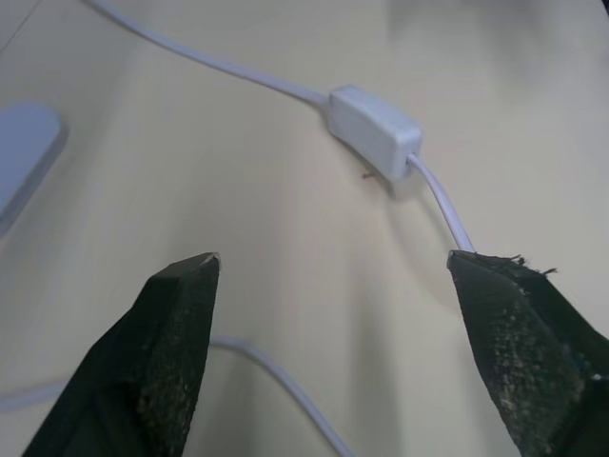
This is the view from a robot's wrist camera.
Is distance camera to the point at (x=474, y=289) smaller than 0.07 meters? Answer yes or no.
Answer:
no
Work out how far the point at (x=375, y=215) is from the point at (x=474, y=289).
Answer:
roughly 0.102 meters
how far away is the point at (x=375, y=215) from the camera in this shot
Answer:
The point at (x=375, y=215) sits about 0.189 meters away.
How far does the point at (x=264, y=197) lie from the point of view of this shot?
Answer:
I'd estimate 0.191 meters.
Say which is nearer to the lens: the point at (x=252, y=109) or the point at (x=393, y=383).
Answer:
It looks like the point at (x=393, y=383) is nearer.
the depth at the point at (x=404, y=390)?
Answer:
Depth: 0.147 meters.
Estimate the camera's range to the point at (x=120, y=84).
Answer:
0.229 meters or so.
